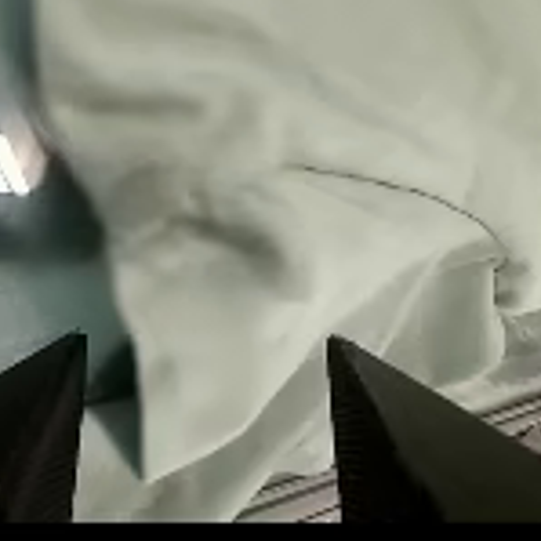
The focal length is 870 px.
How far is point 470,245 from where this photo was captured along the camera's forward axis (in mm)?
299

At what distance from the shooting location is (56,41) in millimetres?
134

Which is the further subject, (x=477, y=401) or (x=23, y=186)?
(x=477, y=401)

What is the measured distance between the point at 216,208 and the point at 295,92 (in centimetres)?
3.2

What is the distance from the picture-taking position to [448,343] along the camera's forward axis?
1.099ft

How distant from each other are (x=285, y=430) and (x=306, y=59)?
16.1 cm

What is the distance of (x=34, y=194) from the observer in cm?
15.5

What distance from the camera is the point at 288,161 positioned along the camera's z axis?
0.664ft

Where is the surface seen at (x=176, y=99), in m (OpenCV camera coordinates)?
(-0.018, -0.032, 0.163)

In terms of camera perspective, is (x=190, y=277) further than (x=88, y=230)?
Yes

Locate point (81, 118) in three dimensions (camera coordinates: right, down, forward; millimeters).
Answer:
(-33, -27, 150)

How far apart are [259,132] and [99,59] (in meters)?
0.05

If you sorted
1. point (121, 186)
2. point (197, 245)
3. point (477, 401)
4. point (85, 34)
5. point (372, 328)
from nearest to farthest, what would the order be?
point (85, 34) < point (121, 186) < point (197, 245) < point (372, 328) < point (477, 401)

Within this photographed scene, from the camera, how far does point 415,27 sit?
0.20m

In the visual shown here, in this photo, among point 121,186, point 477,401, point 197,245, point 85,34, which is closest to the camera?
point 85,34

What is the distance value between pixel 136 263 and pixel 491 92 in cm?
11.5

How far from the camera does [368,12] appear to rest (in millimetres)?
182

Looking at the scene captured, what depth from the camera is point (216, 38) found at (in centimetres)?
15.8

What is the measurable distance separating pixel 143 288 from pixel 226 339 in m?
0.04

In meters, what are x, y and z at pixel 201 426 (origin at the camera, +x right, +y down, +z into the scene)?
(-0.019, 0.043, 0.239)

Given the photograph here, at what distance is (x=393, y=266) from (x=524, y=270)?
0.386 ft

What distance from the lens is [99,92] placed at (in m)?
0.15

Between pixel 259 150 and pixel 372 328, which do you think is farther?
pixel 372 328
